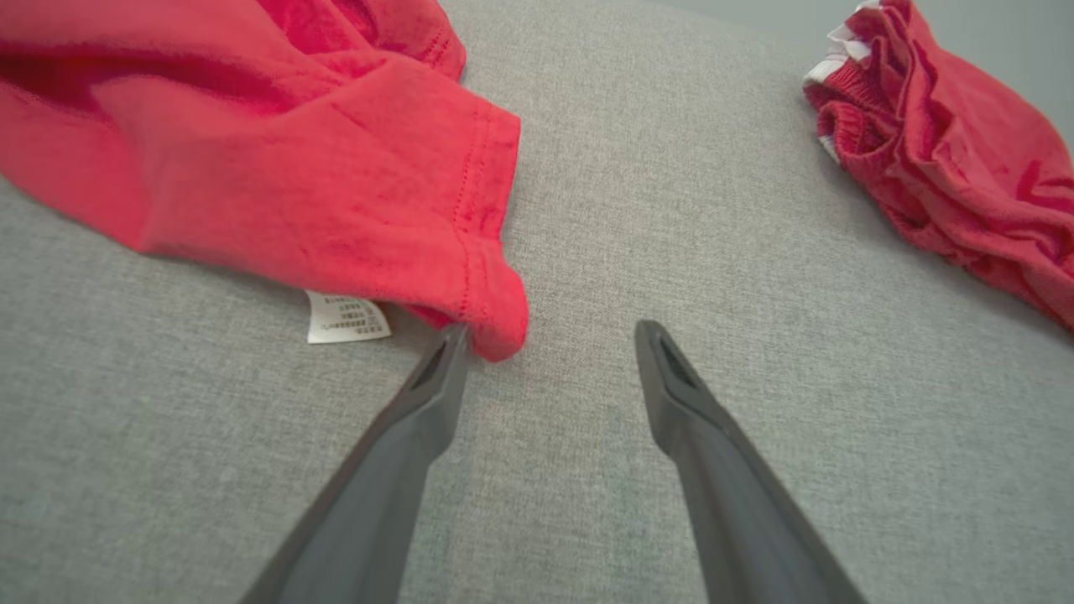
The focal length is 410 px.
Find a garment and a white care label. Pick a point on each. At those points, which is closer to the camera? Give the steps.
Garment: pixel (263, 137), depth ≈ 10.8 cm
White care label: pixel (348, 320), depth ≈ 13.5 cm
Comparison: 10.8 < 13.5
Answer: garment
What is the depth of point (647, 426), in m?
0.133
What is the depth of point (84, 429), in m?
0.112
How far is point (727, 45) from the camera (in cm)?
29.2
